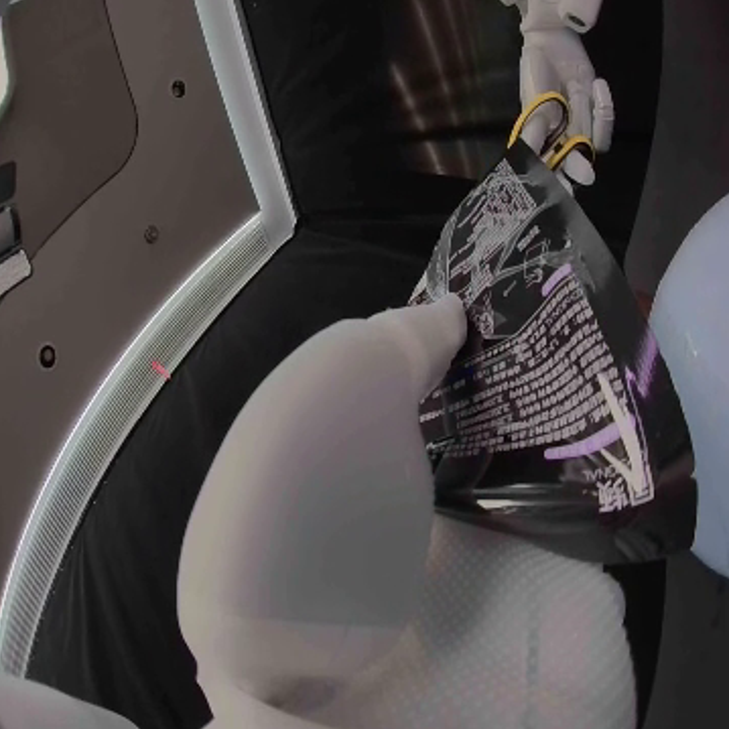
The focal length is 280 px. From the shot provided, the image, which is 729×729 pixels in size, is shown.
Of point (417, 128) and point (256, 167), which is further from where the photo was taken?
point (256, 167)

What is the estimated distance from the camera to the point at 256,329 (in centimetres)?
122.5

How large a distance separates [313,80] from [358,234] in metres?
0.697

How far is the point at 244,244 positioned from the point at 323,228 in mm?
485

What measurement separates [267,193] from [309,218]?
0.316 metres

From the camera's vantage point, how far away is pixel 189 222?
118.6 centimetres

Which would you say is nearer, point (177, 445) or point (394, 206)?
point (177, 445)

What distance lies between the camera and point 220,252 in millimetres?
1381

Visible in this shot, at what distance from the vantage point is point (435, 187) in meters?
1.130

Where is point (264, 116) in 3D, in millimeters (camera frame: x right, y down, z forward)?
(-595, -1153, 1309)

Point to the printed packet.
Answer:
(539,356)

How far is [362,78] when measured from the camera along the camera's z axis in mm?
967

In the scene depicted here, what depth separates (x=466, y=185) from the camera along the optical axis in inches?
40.37

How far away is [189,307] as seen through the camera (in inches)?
50.89

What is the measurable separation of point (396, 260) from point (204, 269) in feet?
3.348

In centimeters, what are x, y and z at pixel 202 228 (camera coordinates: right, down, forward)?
(-86.4, -57.7, 125.5)

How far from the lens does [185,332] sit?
129.2 cm
